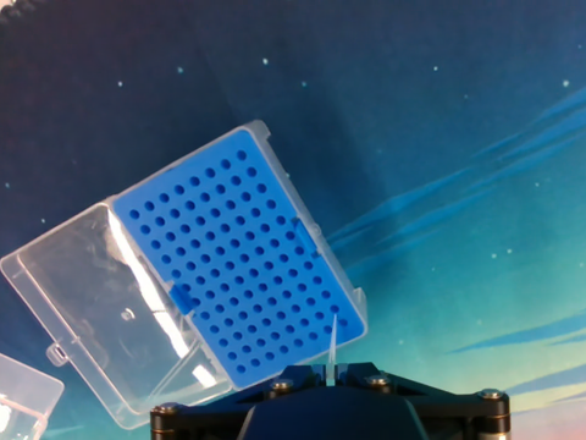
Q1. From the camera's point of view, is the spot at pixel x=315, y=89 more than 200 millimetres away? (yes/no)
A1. Yes.

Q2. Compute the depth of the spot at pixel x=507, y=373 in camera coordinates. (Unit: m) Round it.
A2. 0.32

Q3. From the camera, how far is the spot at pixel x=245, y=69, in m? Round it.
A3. 0.28

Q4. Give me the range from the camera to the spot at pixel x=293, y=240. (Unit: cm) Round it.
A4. 27

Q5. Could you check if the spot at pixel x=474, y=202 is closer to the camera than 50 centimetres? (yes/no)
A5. Yes.

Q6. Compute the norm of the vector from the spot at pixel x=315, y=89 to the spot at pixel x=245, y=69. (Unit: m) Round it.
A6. 0.04

